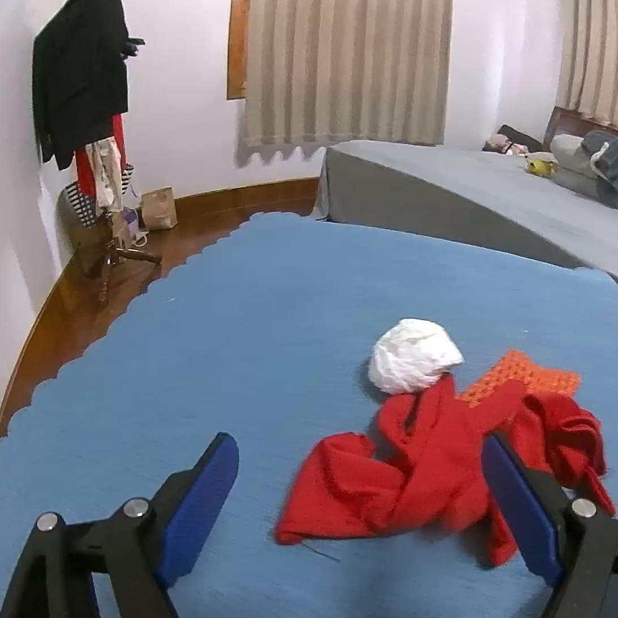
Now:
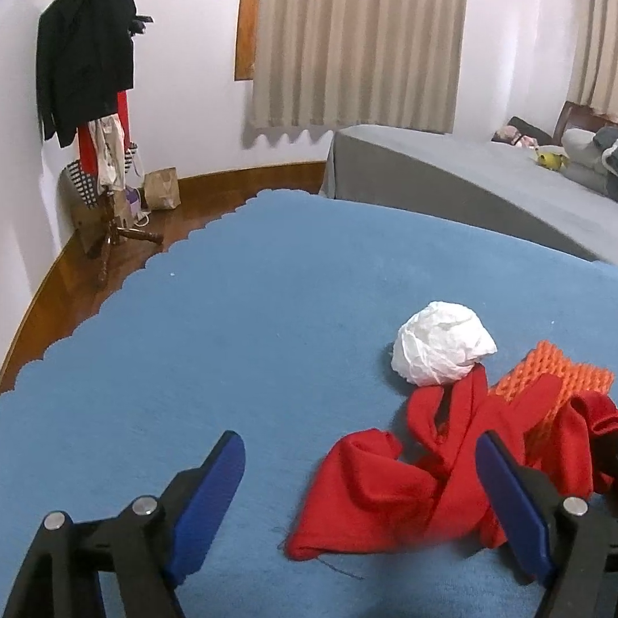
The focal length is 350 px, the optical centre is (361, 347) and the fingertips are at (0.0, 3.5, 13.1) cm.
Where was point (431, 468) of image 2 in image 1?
[399, 464]
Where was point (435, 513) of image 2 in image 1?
[400, 502]
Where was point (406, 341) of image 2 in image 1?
[380, 355]
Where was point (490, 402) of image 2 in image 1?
[455, 406]
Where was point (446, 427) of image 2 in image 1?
[413, 429]
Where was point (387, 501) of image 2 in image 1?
[359, 493]
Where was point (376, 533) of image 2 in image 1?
[350, 520]
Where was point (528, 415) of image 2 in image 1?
[490, 417]
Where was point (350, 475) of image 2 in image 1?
[327, 472]
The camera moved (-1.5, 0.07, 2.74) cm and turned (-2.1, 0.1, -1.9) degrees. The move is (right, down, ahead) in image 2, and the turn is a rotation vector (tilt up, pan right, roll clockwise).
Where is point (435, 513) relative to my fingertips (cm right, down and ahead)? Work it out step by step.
Same point in image 1: (400, 502)
Lens distortion: too large to triangulate
Depth by eye ≈ 13.2 cm
Right of the camera ≈ 3.1 cm
Down from the camera ≈ 7.0 cm
From the fingertips = (right, down, depth) - fingertips = (3.1, 7.0, 13.2) - (0.0, 3.5, 13.1) = (3.1, 3.5, 0.1) cm
Between the fingers? no
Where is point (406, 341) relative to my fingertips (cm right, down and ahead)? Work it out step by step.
Same point in image 1: (380, 355)
Lens distortion: small
With the camera's turn undone = (380, 355) rotated by (2.1, -0.1, 1.9) degrees = (379, 343)
Disparity in x = 379 - 406 = -27 px
Pixels from centre = 379 - 361 = 18 px
Depth = (focal length × move right - pixels from centre × move ahead) / disparity = (350 × (-1.5) - 18 × 2.74) / (-27) = (-525 - 49.32) / (-27) = -574.32 / (-27) = 21.3 cm
Right of the camera = (x - centre x) × depth / focal length = (406 - 361) × 21.3 / 350 = 2.7 cm
Down from the camera = (y - centre y) × depth / focal length = (341 - 347) × 21.3 / 350 = -0.4 cm
From the fingertips = (right, down, depth) - fingertips = (2.7, -0.4, 21.3) - (0.0, 3.5, 13.1) = (2.7, -3.9, 8.2) cm
Between the fingers? no
